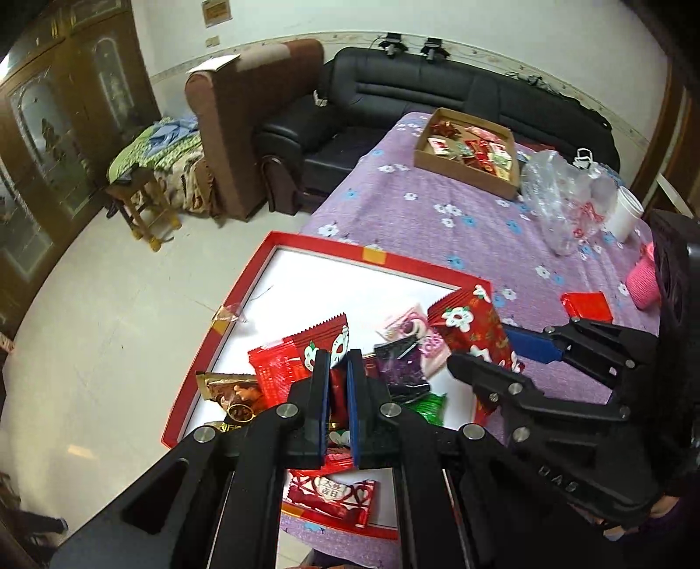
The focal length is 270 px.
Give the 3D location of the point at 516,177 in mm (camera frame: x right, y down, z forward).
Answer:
(336, -205, 394)

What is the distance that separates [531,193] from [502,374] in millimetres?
376

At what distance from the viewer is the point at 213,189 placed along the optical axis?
131.5 cm

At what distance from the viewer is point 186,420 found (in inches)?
7.94

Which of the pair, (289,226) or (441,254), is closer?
(441,254)

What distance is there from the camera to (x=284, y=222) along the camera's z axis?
149.7 cm

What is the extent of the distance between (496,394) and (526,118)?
1600 mm

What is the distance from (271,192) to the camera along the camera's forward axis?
1.433 metres

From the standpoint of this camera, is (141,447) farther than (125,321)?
No

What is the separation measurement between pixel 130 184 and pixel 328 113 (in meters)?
1.173

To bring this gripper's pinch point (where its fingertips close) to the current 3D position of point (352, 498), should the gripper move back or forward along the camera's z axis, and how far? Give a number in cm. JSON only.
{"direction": "forward", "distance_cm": 2.7}

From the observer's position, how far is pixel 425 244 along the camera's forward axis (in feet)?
1.102

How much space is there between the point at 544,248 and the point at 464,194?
0.540ft

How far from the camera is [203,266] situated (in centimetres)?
133.9

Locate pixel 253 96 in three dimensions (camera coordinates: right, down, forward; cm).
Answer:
(-40.4, -91.8, 101.7)

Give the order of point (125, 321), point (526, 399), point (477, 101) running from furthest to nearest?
point (125, 321) → point (477, 101) → point (526, 399)

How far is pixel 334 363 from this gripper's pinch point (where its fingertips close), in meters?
0.019

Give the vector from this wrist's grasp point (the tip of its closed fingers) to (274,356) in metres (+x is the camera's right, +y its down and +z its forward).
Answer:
(-0.047, 0.017, 0.064)

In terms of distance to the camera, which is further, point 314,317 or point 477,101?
point 477,101

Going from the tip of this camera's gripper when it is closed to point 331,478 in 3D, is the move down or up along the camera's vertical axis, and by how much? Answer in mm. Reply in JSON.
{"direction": "down", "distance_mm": 121}

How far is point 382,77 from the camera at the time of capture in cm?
115.0

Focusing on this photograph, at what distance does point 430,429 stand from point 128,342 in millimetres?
1534

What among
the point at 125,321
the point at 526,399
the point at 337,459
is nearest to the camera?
the point at 526,399

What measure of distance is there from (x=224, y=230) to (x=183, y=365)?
0.826 m

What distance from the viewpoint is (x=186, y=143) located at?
136.5cm

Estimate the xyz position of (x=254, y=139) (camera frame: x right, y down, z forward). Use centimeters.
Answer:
(-42.3, -75.2, 118.1)

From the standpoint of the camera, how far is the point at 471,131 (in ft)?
1.733
